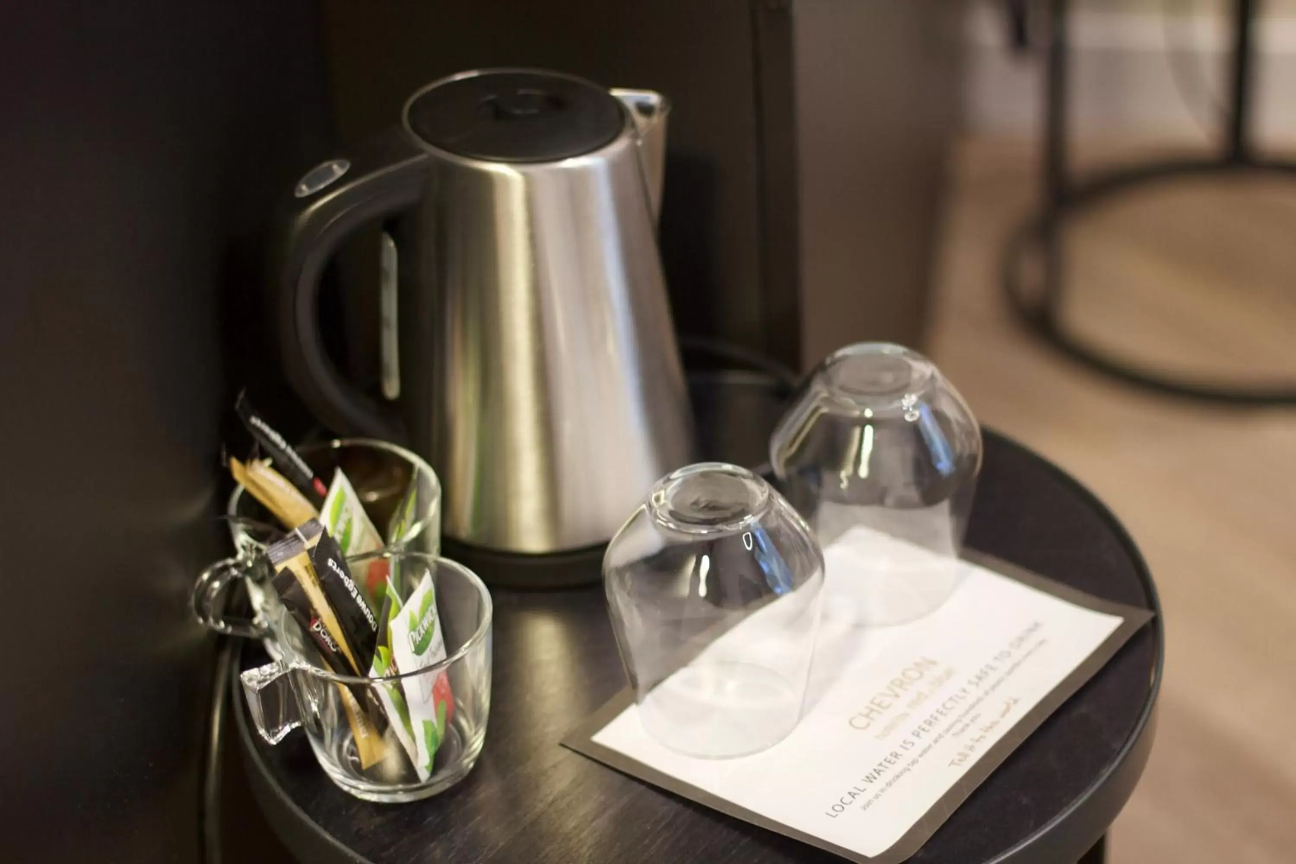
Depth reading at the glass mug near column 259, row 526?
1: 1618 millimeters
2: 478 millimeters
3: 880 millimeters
3
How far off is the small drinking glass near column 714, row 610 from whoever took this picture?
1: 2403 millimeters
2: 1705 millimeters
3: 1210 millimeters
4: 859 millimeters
4
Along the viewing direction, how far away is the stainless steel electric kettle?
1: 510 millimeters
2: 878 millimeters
2
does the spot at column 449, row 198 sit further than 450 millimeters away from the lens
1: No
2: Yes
2
